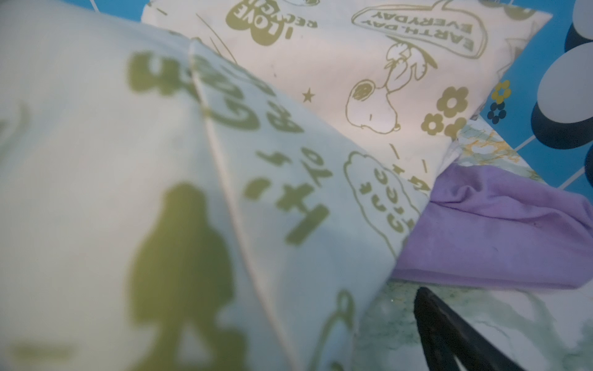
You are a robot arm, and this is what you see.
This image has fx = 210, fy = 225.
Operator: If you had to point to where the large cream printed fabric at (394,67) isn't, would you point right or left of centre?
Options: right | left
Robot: left
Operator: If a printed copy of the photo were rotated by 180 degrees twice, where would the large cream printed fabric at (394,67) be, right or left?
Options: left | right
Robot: right
